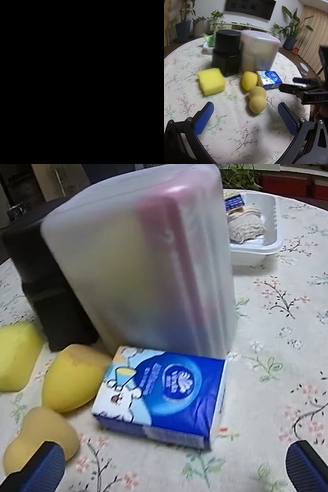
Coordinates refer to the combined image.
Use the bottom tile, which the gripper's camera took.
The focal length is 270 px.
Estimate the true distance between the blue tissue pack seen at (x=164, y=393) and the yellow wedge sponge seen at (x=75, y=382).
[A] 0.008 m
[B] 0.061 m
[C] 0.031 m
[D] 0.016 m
B

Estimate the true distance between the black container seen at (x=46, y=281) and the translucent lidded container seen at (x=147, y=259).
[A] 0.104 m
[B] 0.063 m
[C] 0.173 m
A

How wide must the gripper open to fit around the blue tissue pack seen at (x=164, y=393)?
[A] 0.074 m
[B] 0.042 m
A

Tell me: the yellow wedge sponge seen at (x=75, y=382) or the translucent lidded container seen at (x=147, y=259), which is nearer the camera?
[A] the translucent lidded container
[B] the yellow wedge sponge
A

